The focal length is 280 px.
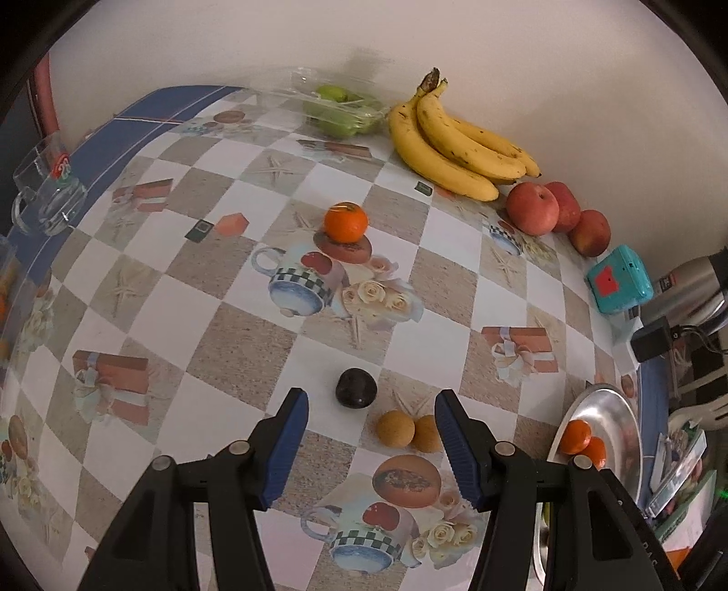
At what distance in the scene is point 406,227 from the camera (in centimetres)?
26.6

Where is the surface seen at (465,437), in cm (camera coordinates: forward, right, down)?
(8.3, 3.2, 3.9)

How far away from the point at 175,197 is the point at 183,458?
0.807 ft

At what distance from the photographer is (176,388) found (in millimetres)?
162

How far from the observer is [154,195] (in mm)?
214

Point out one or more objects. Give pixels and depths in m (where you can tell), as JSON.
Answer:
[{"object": "glass mug", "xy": [48, 191]}, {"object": "loose orange", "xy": [346, 222], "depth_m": 0.219}, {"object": "dark plum", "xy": [356, 388], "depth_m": 0.176}]

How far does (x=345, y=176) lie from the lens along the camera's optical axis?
276mm

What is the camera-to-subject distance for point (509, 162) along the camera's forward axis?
0.274 metres

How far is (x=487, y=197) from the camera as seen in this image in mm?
300

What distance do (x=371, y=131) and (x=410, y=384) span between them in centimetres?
32.9

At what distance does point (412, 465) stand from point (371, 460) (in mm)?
32

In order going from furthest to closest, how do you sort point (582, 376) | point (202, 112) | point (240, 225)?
point (202, 112) > point (582, 376) > point (240, 225)

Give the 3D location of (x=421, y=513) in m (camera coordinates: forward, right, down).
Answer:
(0.167, 0.039, 0.142)

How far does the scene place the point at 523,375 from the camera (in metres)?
0.234

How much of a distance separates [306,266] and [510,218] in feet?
0.925

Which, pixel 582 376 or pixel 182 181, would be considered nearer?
pixel 182 181

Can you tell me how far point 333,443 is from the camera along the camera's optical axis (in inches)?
6.97

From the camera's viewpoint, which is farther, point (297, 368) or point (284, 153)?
point (284, 153)
